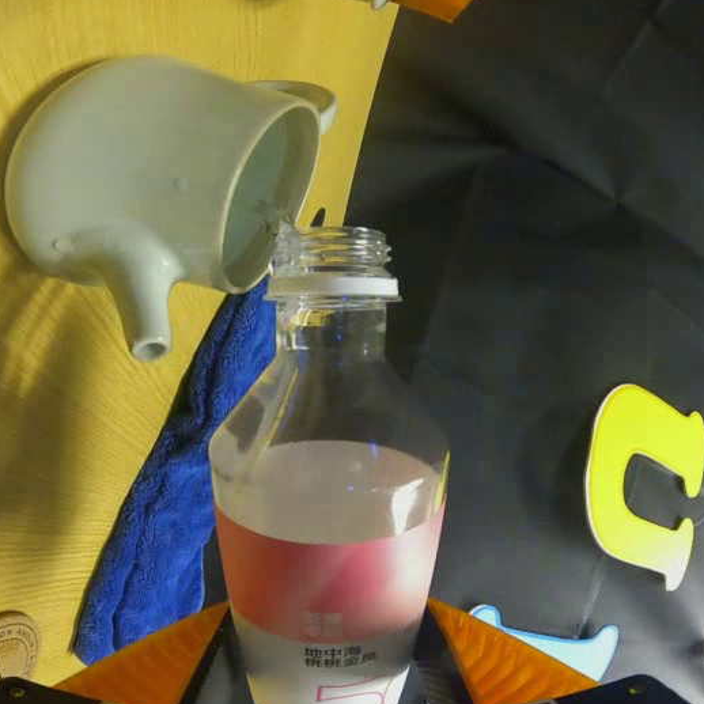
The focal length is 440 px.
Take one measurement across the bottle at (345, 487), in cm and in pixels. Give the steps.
True size ≈ 5.1 cm
Endpoints: (213, 481), (445, 493)
Size in pixels = √((445 - 213)² + (493 - 481)²) = 232 px
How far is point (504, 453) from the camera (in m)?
0.518
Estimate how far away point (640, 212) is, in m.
0.481
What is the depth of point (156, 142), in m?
0.070
